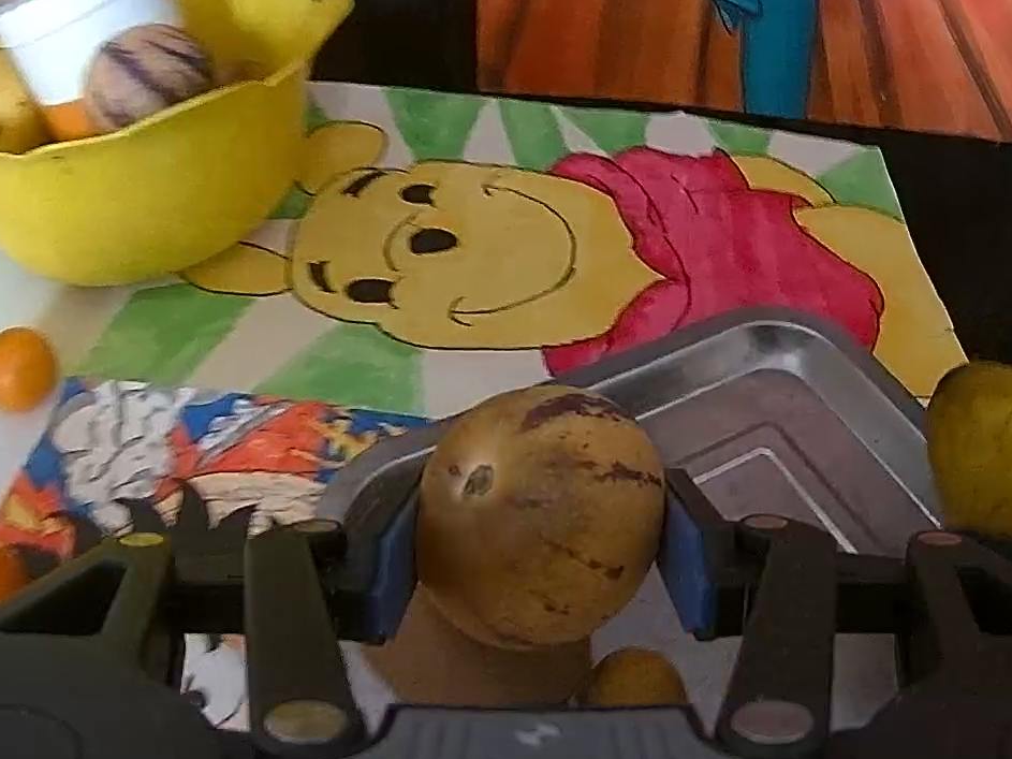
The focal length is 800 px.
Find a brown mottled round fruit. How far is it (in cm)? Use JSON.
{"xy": [541, 490], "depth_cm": 12.3}
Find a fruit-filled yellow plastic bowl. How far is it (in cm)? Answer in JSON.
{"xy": [147, 199], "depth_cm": 28.5}
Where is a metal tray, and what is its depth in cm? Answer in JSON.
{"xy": [774, 407], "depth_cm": 27.7}
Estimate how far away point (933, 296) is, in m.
0.353
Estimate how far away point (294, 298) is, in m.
0.335
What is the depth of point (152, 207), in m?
0.290
